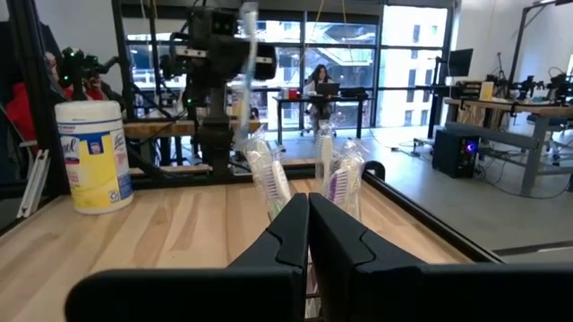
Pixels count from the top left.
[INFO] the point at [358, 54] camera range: 4.83m
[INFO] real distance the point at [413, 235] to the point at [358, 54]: 4.83m
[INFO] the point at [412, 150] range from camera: 4.00m
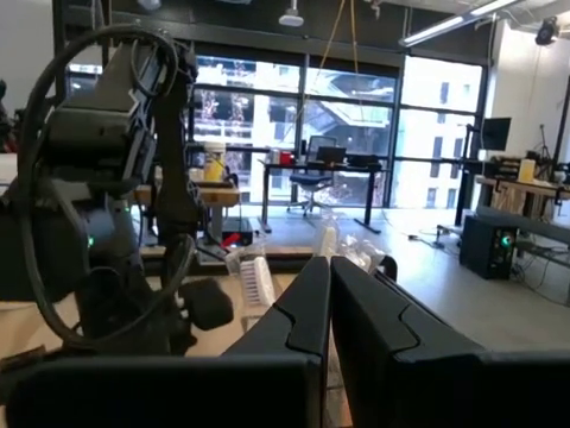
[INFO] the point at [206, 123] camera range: 4.68m
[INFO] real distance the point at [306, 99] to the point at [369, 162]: 1.12m
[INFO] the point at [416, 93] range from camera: 4.97m
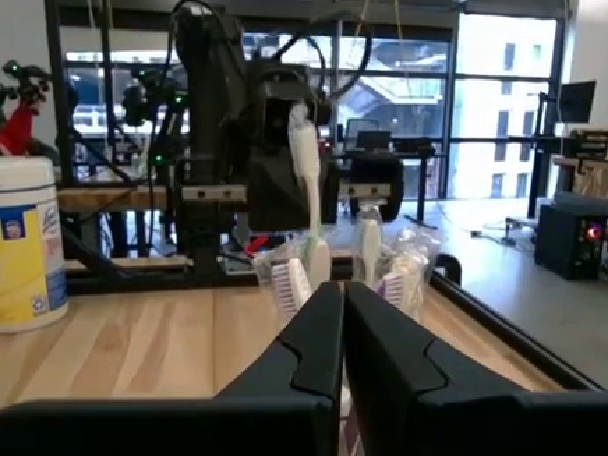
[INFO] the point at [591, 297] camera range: 2.74m
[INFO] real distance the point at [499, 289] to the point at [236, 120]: 2.77m
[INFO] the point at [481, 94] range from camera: 4.95m
